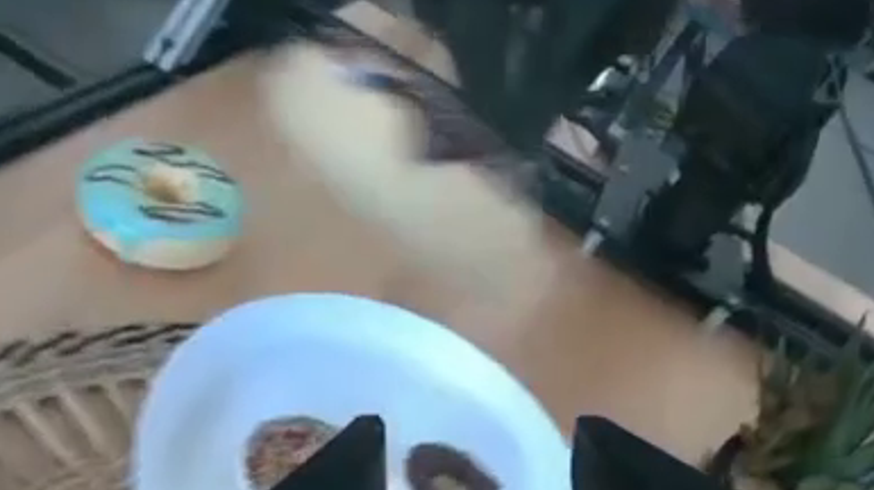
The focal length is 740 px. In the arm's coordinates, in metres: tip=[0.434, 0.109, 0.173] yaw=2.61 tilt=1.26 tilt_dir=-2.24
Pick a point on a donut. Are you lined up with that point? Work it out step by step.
Donut: pixel (157, 191)
Spot straight below the gripper: below the picture
Error right in the picture ≈ -0.082 m
Error up in the picture ≈ 0.251 m
Picture right, in the arm's axes = (cos(yaw), sin(yaw)) = (cos(2.61), sin(2.61)) = (-0.862, 0.507)
Picture up, in the arm's axes = (-sin(yaw), cos(yaw)) = (-0.507, -0.862)
Move = error right · picture right + error up · picture up = -0.082 · (-0.862, 0.507) + 0.251 · (-0.507, -0.862) = (-0.057, -0.258) m
New position = tip + move = (0.434, 0.109) + (-0.057, -0.258) = (0.377, -0.149) m
Distance to move = √((-0.057)² + (-0.258)²) = 0.264 m
Lined up (within 0.02 m)? 0.264 ≥ 0.02, so no
